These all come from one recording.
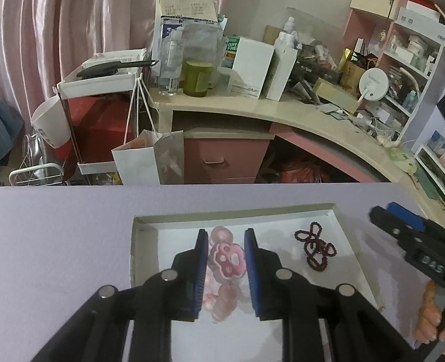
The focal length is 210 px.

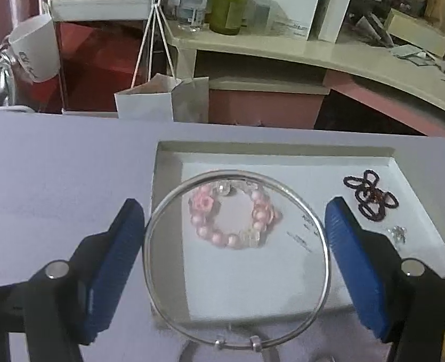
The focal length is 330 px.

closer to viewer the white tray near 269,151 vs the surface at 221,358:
The surface at 221,358
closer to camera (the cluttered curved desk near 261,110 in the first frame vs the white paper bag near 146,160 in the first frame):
The white paper bag
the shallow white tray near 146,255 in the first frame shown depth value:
21.3 centimeters
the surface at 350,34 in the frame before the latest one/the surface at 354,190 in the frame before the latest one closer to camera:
The surface at 354,190 in the frame before the latest one
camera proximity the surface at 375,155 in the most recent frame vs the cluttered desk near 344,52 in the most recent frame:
The surface at 375,155 in the most recent frame
